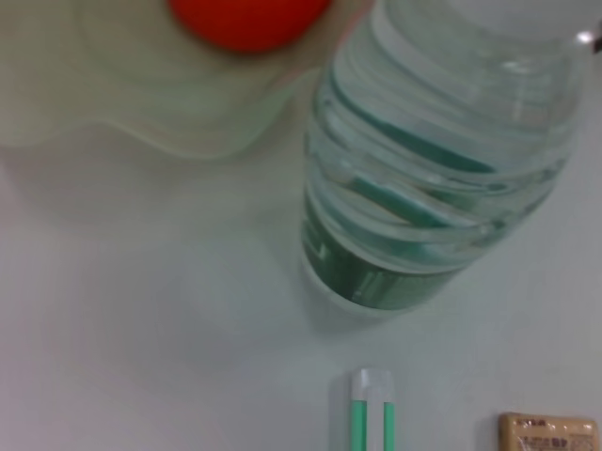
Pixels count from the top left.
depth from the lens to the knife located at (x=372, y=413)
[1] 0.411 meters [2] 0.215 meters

2

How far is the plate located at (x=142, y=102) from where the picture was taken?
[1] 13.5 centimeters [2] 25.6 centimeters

2

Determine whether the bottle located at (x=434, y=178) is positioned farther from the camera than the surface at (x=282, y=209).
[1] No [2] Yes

1

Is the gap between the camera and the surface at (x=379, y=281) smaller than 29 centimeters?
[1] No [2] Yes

2

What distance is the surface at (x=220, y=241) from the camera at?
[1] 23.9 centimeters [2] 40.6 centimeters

1

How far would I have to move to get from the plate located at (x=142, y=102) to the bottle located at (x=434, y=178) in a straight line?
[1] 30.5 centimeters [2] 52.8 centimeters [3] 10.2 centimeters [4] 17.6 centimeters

4

